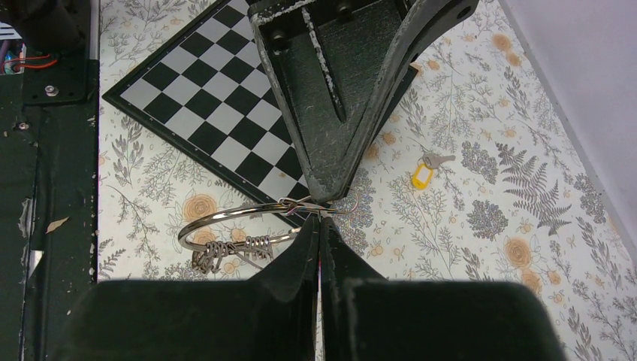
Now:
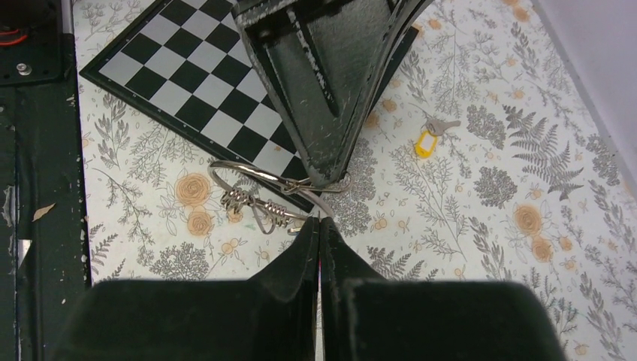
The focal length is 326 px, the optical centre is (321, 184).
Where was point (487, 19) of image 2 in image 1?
[482, 63]
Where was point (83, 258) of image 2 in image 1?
[91, 271]
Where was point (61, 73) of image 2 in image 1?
[84, 95]
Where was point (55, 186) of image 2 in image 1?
[70, 201]
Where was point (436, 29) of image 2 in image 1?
[434, 70]
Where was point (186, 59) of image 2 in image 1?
[201, 87]
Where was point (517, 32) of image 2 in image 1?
[509, 76]
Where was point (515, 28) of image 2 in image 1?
[508, 71]
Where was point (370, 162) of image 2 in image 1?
[369, 191]
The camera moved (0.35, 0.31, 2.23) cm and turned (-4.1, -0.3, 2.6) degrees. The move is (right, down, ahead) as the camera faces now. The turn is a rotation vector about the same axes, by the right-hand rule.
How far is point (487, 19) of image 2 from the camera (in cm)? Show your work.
Same point in image 1: (482, 63)
Lens distortion: small
With the camera's turn undone = (482, 63) rotated by (4.1, 0.3, -2.6) degrees = (483, 28)
Disparity in y = 28 - 19 = 9 px, too small to triangulate
Depth ≈ 52.5 cm
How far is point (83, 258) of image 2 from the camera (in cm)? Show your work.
Same point in image 1: (91, 271)
Lens distortion: small
With the camera's turn undone = (91, 271) rotated by (4.1, 0.3, -2.6) degrees = (101, 256)
Disparity in x = 101 - 83 = 18 px
Pixels from centre = 101 - 321 = -220 px
Depth = (focal length × move right - pixels from centre × move ahead) / disparity = (326 × 0.35 - (-220) × 2.23) / 18 = (114.1 - (-490.6)) / 18 = 604.7 / 18 = 33.6 cm
